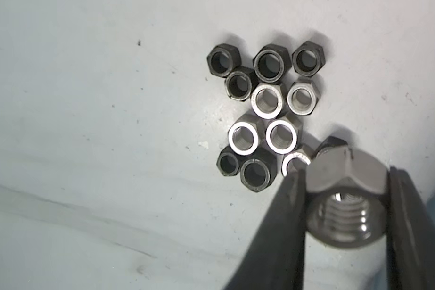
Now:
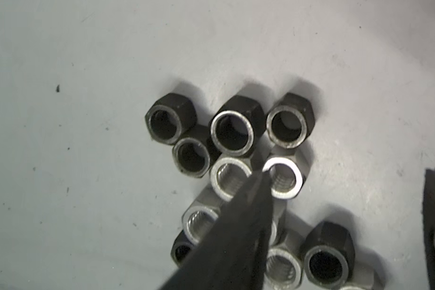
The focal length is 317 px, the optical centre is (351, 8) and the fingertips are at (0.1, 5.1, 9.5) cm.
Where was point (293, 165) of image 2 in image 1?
[310, 90]
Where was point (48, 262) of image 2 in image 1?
[114, 183]
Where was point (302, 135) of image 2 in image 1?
[317, 67]
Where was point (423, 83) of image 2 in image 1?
[399, 33]
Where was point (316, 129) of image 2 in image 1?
[326, 66]
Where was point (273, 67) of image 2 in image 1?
[297, 23]
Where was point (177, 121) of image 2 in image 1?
[229, 60]
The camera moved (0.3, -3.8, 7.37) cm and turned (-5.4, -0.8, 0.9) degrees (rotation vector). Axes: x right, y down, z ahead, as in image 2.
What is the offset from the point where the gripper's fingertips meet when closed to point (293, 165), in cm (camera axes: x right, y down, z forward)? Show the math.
Same point in image 1: (310, 90)
Lens distortion: small
With the camera's turn undone = (310, 90) rotated by (5.4, 0.8, -0.9) degrees = (316, 59)
Disparity in y = 59 - 165 = -106 px
Pixels from centre = 59 - 8 = 51 px
Depth = (focal length * move down - pixels from centre * move ahead) / disparity = (317 * (-3.8) - 51 * 7.37) / (-106) = (-1204.6 - 375.87) / (-106) = -1580.47 / (-106) = 14.9 cm
Right of the camera: about -2.7 cm
Down from the camera: about 6.9 cm
From the fingertips = (right, down, depth) - fingertips = (-2.7, 6.9, 14.9) - (0.1, 5.1, 9.5) = (-2.8, 1.8, 5.4) cm
Would the fingertips close on that exact spot? no
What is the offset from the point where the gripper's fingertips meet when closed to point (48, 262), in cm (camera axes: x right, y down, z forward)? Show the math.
Same point in image 1: (114, 183)
Lens distortion: small
With the camera's turn undone = (114, 183) rotated by (5.4, 0.8, -0.9) degrees = (134, 148)
Disparity in y = 148 - 262 = -114 px
Pixels from centre = 148 - 8 = 140 px
Depth = (focal length * move down - pixels from centre * move ahead) / disparity = (317 * (-3.8) - 140 * 7.37) / (-114) = (-1204.6 - 1031.8) / (-114) = -2236.4 / (-114) = 19.6 cm
Right of the camera: about -18.8 cm
Down from the camera: about 14.7 cm
From the fingertips = (right, down, depth) - fingertips = (-18.8, 14.7, 19.6) - (0.1, 5.1, 9.5) = (-18.9, 9.6, 10.1) cm
Would the fingertips close on that exact spot? no
